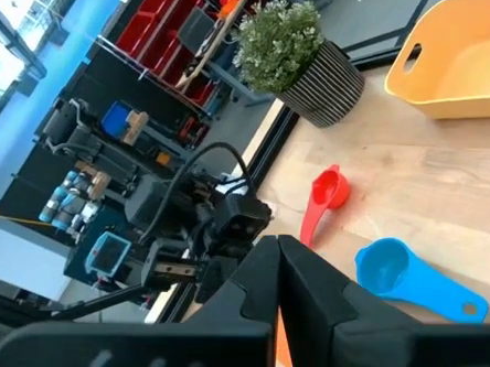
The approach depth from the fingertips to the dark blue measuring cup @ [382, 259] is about 24.9 cm.
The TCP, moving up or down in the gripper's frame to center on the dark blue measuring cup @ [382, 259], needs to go 15.9 cm down.
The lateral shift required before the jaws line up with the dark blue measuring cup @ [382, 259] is 14.9 cm to the right.
